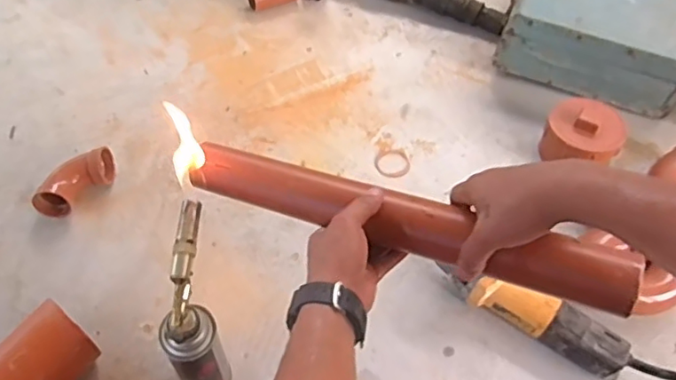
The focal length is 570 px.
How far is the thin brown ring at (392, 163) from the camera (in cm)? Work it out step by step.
Edges: (374, 163), (410, 163)
Physical size ≈ 6.3 cm
Apparent size = 410 − 374 = 36 px
Depth = focal length × physical size / apparent size = 570 × 6.3 / 36 = 99.8 cm
